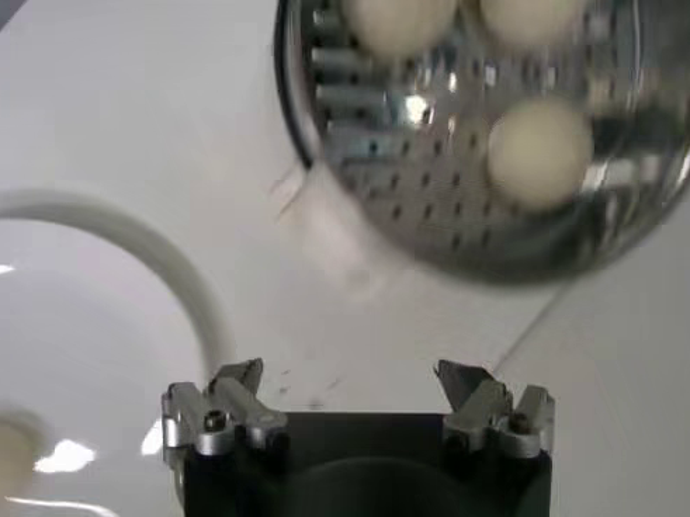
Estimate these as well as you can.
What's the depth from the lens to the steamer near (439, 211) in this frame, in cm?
35.1

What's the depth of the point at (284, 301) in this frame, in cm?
48.4

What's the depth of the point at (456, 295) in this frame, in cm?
53.5

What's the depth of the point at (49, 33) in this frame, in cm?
38.9

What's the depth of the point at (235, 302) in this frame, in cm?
47.1

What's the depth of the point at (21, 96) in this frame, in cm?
39.2

